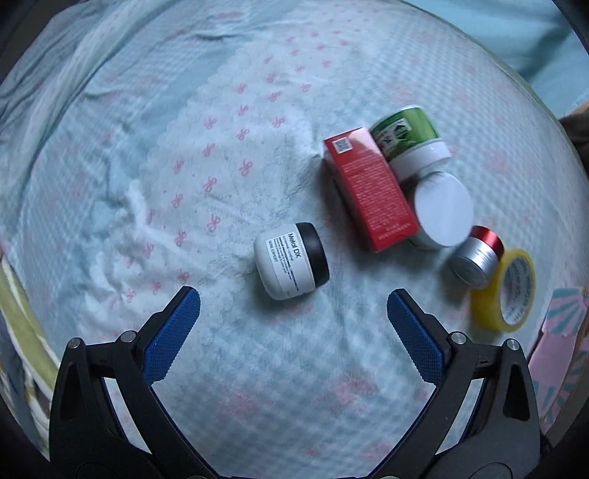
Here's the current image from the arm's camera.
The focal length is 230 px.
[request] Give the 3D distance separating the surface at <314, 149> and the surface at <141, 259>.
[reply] 8.6 inches
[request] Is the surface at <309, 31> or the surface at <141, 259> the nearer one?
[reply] The surface at <141, 259>
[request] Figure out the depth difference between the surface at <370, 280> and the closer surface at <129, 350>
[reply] 5.6 inches
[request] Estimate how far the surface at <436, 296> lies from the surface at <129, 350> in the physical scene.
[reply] 9.7 inches
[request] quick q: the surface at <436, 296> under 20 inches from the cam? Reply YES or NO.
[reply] YES
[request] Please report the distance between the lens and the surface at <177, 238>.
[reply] 8.2 inches
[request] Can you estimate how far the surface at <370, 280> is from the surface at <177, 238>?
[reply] 7.5 inches
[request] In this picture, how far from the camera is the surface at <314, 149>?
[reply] 8.6 inches
